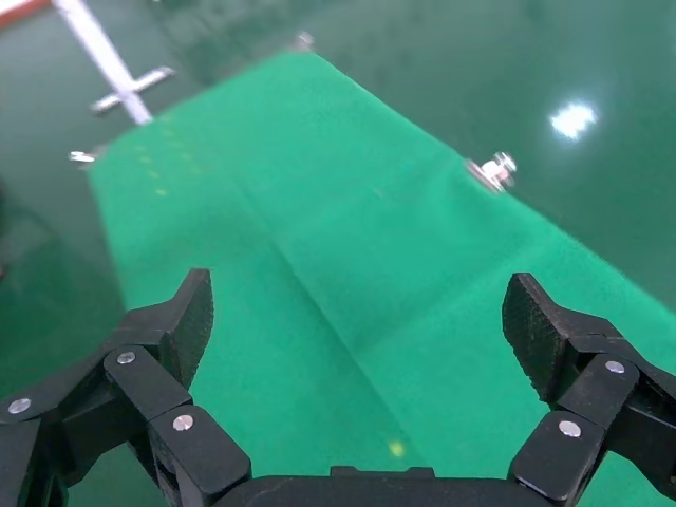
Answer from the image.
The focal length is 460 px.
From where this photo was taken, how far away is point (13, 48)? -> 314.4 cm
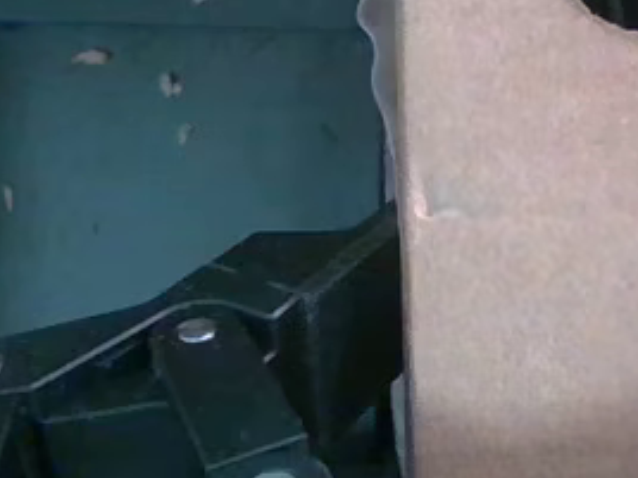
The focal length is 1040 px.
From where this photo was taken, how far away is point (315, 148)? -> 41.2 cm
